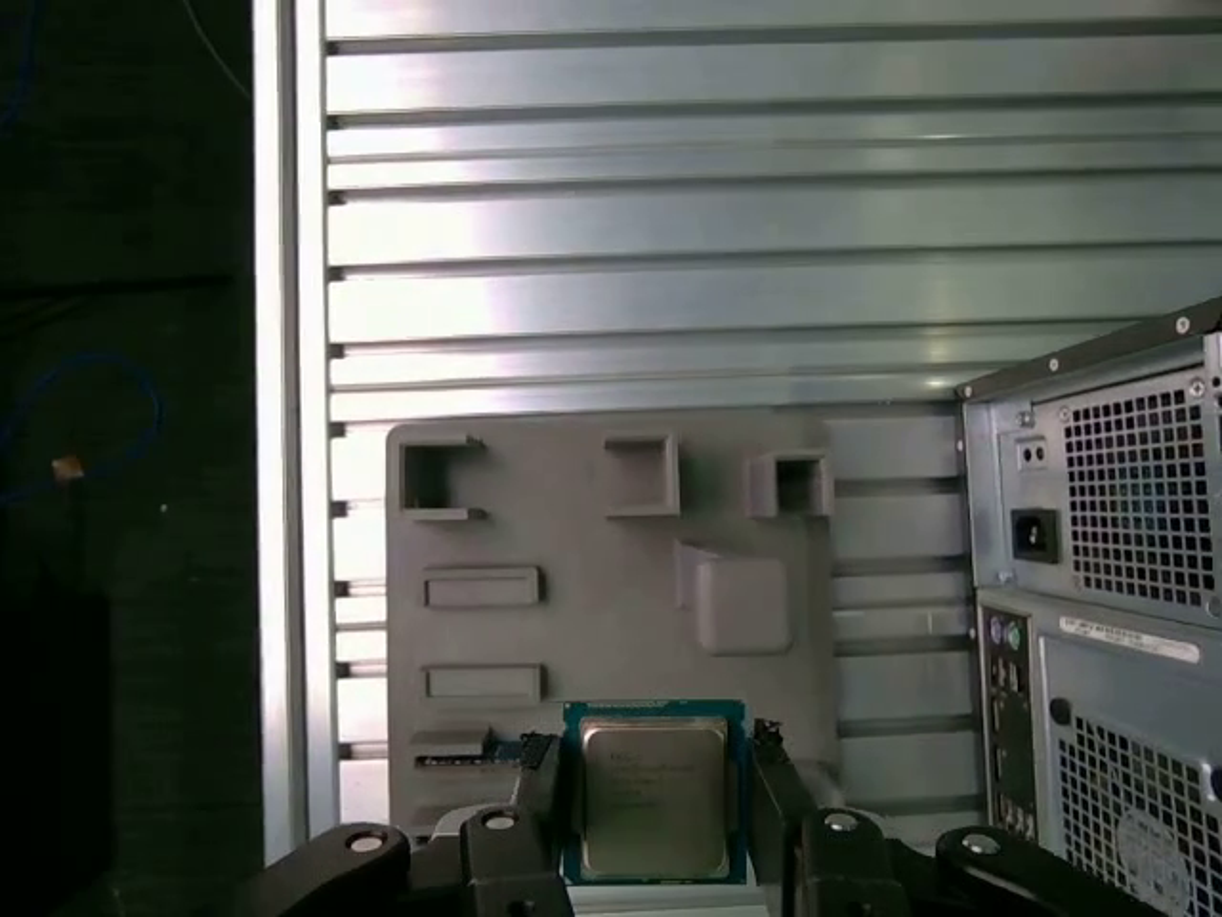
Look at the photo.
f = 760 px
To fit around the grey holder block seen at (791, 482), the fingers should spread 1.6 inches.
